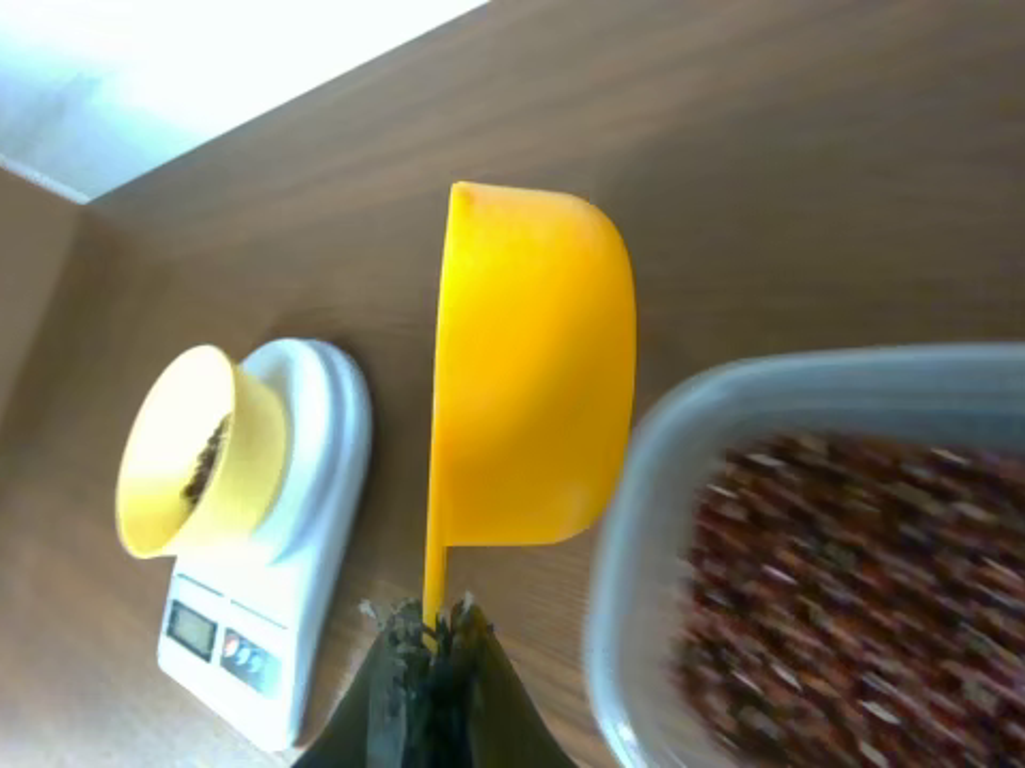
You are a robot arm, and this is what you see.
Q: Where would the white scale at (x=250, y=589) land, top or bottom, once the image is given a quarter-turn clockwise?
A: Top
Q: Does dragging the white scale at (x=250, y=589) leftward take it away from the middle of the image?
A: Yes
